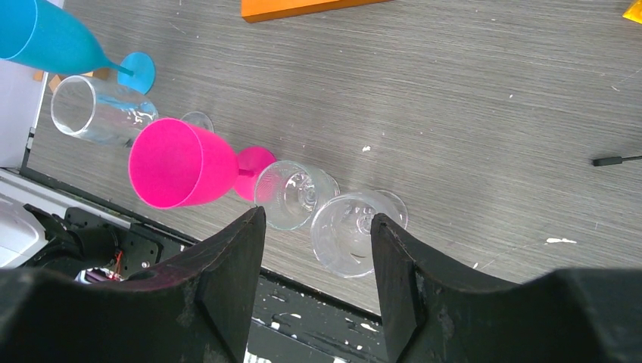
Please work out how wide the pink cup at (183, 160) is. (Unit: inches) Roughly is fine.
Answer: 4
